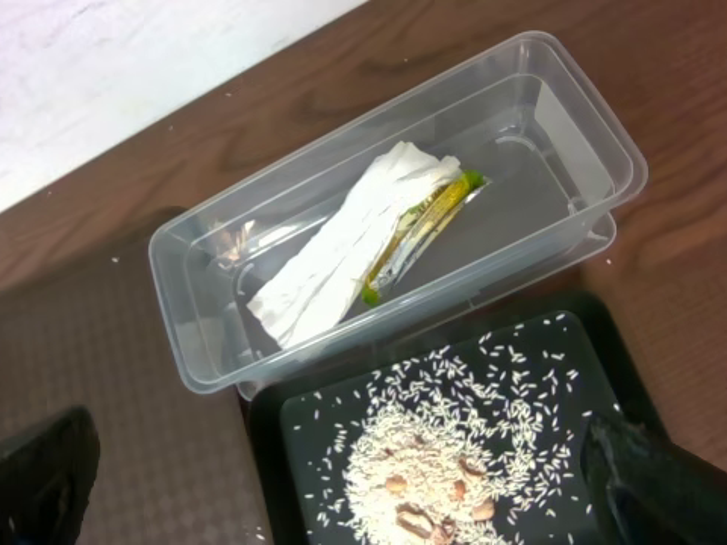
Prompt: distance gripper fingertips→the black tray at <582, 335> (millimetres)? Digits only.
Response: 318

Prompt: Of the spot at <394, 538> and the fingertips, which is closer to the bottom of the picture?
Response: The spot at <394, 538>

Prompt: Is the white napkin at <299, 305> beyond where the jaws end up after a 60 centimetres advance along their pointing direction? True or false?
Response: False

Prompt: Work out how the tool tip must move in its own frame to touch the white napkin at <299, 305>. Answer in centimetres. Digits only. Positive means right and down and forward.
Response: (-3.0, 12.5, 28.8)

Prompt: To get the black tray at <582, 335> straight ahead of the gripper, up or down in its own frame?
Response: down

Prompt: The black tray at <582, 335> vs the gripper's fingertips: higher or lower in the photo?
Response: Higher

